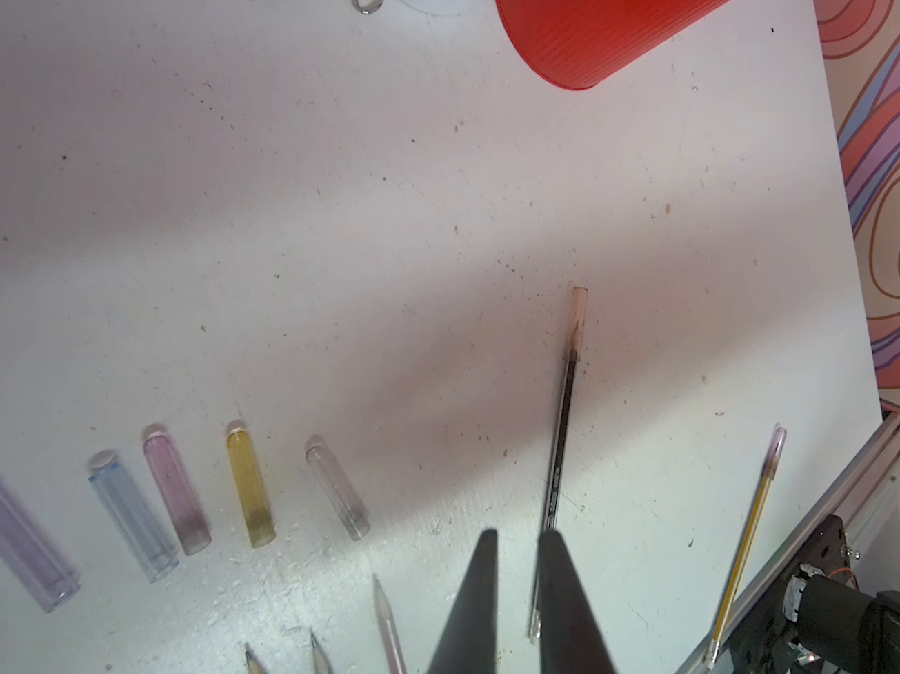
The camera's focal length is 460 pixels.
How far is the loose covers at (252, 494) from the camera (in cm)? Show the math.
Real size ≈ 5.5 cm
Edges: (233, 420), (265, 544)
Size in pixels = √((265 - 233)² + (544 - 420)²) = 128 px
Depth = focal length × real size / size in pixels = 460 × 5.5 / 128 = 19.8 cm
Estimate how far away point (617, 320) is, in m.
0.333
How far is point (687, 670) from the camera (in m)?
0.362
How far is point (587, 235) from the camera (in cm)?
32.1
